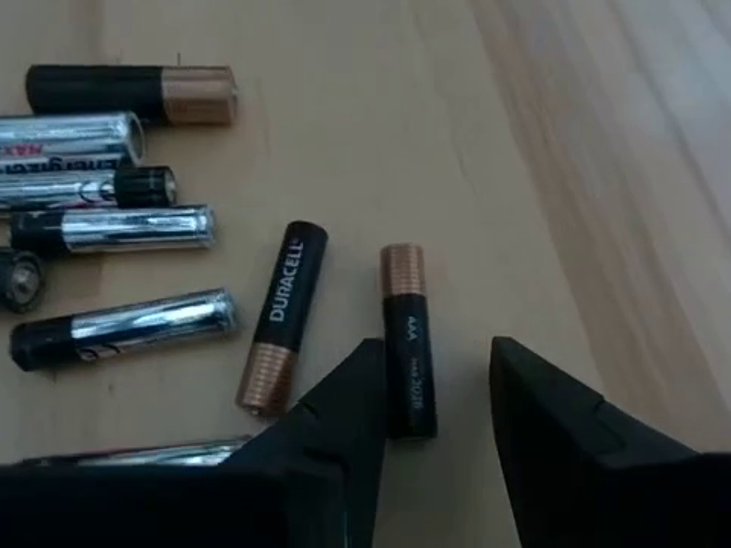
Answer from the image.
Operator: how much sideways and how much vertical for the gripper to target the Duracell battery at x=273, y=358
No need to be exact. Spell it out.
Robot: Left: three centimetres / up: zero centimetres.
Operator: wrist camera: gripper needs up or down to point at the small battery at x=73, y=230?
Robot: Up.
Operator: What's the camera depth reading for the Duracell battery at x=273, y=358? No need to be exact. Spell it out.
Robot: Ten centimetres.
